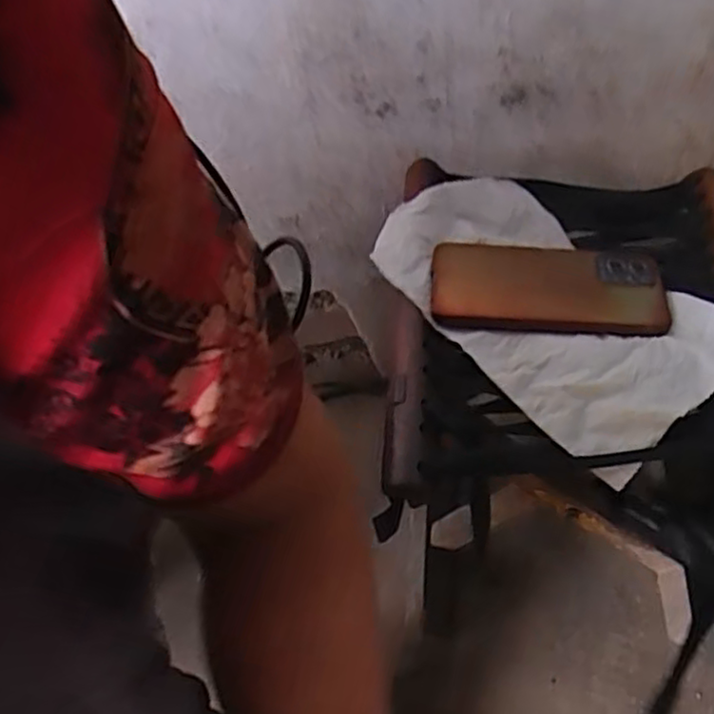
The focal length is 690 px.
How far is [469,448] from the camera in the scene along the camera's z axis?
1.350 ft

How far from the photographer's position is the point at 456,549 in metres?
0.615

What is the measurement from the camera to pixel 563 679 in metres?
0.555

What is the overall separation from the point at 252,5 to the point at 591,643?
572 millimetres

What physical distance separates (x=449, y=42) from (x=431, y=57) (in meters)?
0.018

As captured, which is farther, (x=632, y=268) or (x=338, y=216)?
(x=338, y=216)

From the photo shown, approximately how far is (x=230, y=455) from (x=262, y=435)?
14 mm

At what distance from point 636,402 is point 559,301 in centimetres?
9.0

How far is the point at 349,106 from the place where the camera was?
58.7cm

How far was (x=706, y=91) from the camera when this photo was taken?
57.9cm

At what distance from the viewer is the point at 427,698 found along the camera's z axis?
1.800 ft

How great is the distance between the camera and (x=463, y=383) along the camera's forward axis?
0.433 meters

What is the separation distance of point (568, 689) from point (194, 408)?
1.560 feet

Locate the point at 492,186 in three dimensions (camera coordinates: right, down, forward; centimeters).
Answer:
(11.2, -13.2, 54.5)

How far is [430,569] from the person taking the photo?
61.1 cm

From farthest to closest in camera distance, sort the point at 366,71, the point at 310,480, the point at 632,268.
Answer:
1. the point at 366,71
2. the point at 632,268
3. the point at 310,480

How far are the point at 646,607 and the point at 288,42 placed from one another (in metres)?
0.557

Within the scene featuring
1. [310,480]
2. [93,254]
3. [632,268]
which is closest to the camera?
[93,254]

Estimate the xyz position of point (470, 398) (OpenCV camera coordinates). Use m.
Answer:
(0.074, 0.028, 0.428)

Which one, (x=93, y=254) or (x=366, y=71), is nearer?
(x=93, y=254)

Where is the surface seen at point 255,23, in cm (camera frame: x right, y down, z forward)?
(-6.3, -23.4, 53.9)

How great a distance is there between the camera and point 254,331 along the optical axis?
0.246 metres
